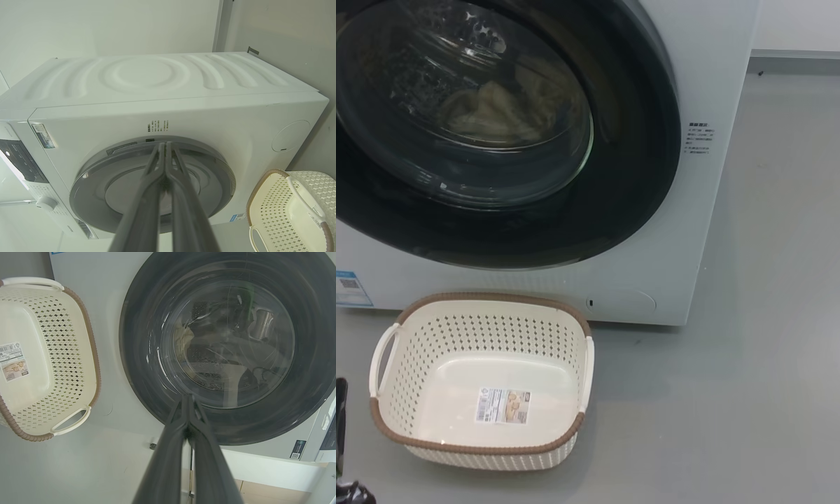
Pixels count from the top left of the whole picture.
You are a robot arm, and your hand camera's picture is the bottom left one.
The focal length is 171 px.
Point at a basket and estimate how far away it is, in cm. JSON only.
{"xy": [61, 340], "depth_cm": 44.6}
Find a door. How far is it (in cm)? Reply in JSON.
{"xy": [312, 374], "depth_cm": 35.8}
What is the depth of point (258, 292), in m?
0.356
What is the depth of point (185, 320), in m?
0.418
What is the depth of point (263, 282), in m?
0.341
